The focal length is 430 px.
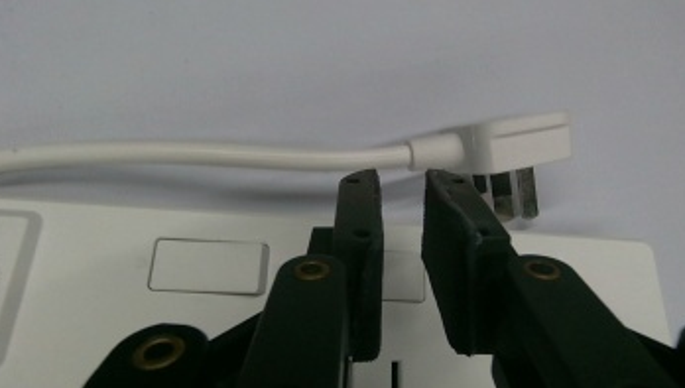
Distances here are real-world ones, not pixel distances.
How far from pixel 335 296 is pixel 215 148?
0.08 metres

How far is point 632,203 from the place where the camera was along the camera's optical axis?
0.536 ft

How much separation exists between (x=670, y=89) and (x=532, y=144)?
4.43 inches

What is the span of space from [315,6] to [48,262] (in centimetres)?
13.4

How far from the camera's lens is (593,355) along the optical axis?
53 mm

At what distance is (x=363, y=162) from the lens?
0.445ft

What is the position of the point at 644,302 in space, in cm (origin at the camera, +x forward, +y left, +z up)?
(12.4, -9.3, -3.3)

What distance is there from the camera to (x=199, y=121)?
0.16 m

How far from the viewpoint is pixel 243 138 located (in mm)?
157

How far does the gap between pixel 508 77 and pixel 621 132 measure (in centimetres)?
5.4

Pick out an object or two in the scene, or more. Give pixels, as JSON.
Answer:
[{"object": "white cord", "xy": [191, 152]}]

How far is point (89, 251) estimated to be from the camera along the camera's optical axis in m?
0.11

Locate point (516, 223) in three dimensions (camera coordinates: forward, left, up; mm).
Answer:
(154, -65, -11)

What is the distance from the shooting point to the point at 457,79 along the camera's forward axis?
176 millimetres

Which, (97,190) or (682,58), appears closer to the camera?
(97,190)

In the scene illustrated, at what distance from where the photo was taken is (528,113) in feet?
0.57

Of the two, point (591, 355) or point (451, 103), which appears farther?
point (451, 103)

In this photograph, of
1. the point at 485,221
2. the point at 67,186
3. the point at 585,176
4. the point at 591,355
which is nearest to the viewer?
the point at 591,355
